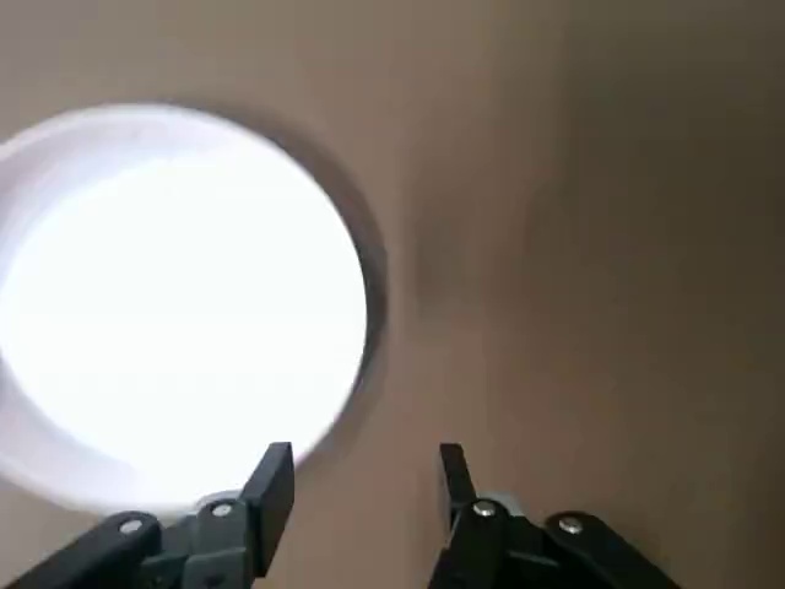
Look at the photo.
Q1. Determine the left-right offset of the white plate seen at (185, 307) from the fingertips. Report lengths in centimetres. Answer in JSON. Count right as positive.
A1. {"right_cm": -9.4}

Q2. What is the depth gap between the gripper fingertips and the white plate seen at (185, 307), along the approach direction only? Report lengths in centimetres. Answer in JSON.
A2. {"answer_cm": 8.2}

